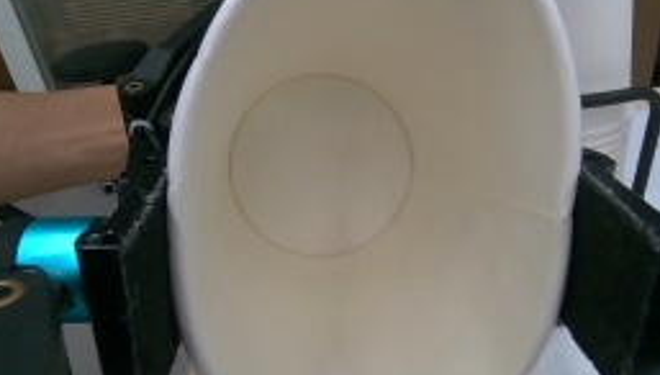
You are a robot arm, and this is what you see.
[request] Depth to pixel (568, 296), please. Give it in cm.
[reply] 9.2 centimetres
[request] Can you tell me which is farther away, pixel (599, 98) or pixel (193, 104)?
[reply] pixel (599, 98)
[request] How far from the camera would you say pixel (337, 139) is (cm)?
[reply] 13.6 centimetres
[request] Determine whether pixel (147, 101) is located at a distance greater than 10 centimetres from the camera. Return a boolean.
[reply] true
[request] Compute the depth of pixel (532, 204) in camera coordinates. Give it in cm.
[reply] 9.5 centimetres
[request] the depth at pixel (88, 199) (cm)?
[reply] 211.4 centimetres
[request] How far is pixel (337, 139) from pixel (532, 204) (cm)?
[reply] 5.4 centimetres
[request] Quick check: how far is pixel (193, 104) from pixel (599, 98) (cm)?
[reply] 21.8 centimetres
